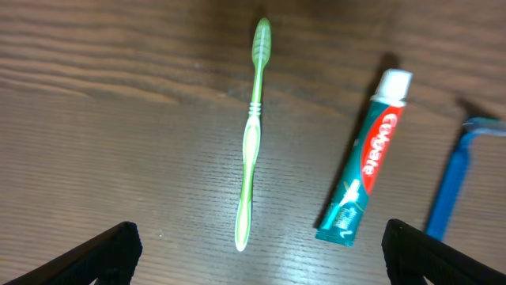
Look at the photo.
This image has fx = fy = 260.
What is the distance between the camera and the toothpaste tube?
Around 0.208 m

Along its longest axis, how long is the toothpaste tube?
Around 0.141 m

